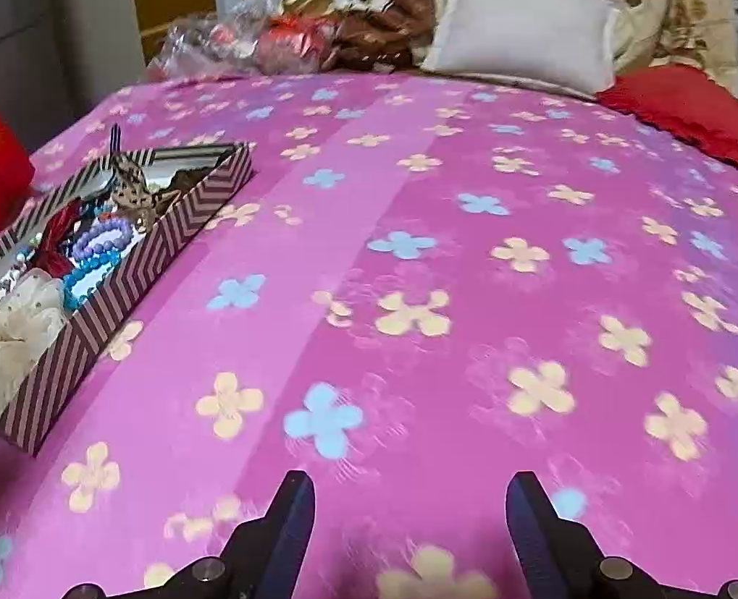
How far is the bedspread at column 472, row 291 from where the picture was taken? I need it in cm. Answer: 27.9 cm.
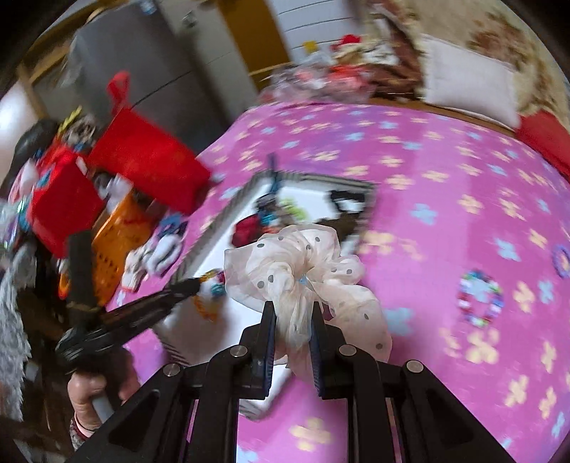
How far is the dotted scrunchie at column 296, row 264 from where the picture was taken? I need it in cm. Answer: 13.0 cm.
